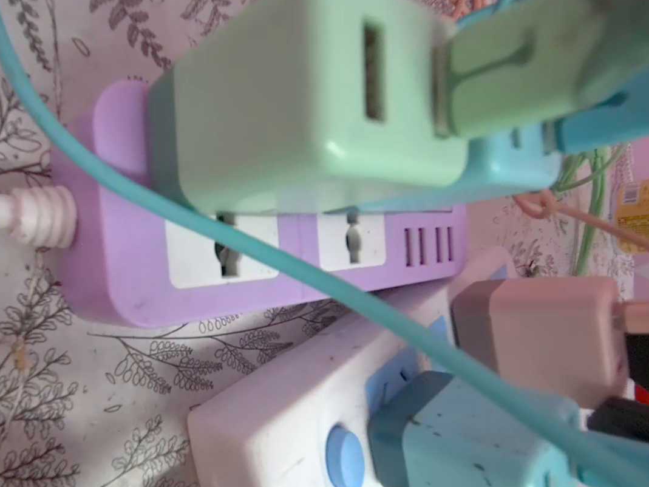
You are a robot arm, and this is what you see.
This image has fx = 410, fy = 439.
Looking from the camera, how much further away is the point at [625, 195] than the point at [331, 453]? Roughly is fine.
Around 42 centimeters

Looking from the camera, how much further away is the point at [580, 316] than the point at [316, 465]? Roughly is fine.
Around 4 centimeters

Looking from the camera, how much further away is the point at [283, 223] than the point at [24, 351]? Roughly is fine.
Around 3 centimeters

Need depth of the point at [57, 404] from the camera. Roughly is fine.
Around 9 centimeters

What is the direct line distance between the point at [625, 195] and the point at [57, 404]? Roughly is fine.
Around 59 centimeters

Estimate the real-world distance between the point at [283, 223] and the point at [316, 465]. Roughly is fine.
Around 7 centimeters

